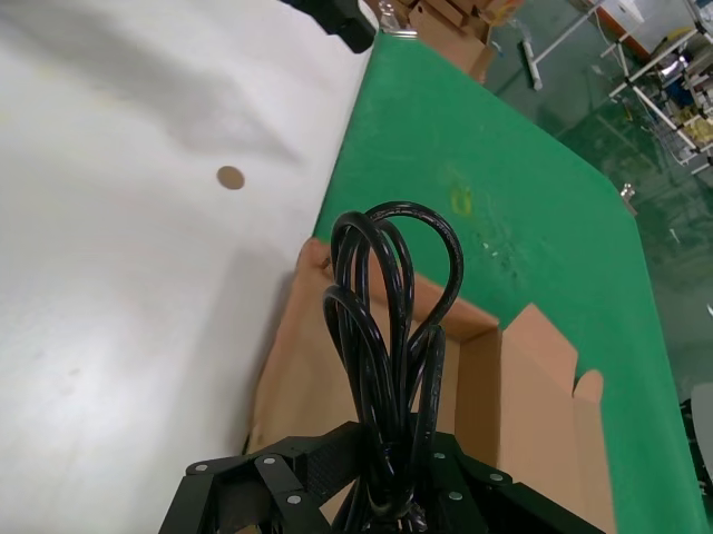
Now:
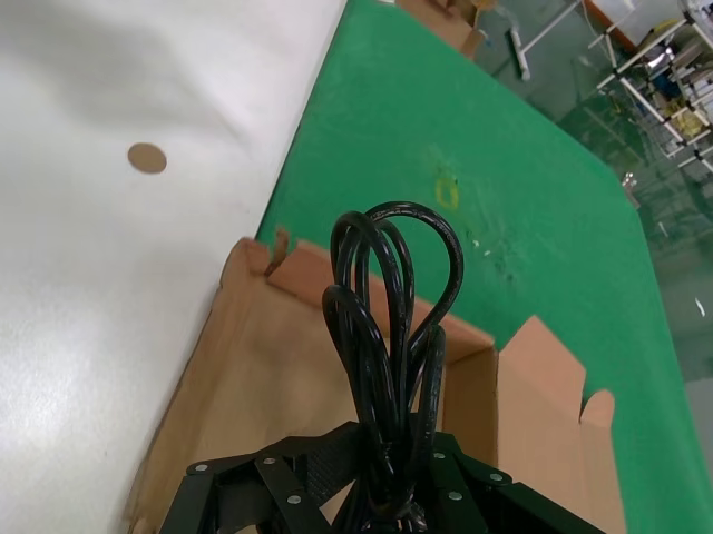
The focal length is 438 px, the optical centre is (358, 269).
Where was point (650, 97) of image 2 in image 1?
[662, 105]
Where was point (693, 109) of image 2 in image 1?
[706, 117]
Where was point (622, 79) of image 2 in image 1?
[634, 87]
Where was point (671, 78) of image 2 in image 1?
[684, 86]
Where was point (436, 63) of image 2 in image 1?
[451, 90]
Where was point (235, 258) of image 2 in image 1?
[304, 253]
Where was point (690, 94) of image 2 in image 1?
[703, 101]
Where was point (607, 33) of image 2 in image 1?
[620, 42]
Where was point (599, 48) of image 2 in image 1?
[612, 57]
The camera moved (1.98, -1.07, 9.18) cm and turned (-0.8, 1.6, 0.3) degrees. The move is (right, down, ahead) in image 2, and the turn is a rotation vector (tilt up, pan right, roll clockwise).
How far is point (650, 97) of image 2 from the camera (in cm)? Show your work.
In image 1: (662, 105)
Lens distortion: small
Without the rotation = (662, 105) rotated by (0.8, -1.6, -0.3) degrees = (645, 100)
Shift in x = 645 − 650 = -5 px, too small to triangulate
Depth ≈ 409.4 cm
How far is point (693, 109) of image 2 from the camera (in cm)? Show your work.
In image 1: (706, 117)
Lens distortion: small
Without the rotation = (706, 117) rotated by (0.8, -1.6, -0.3) degrees = (687, 112)
Shift in x = 687 − 693 = -6 px, too small to triangulate
Depth ≈ 375.1 cm
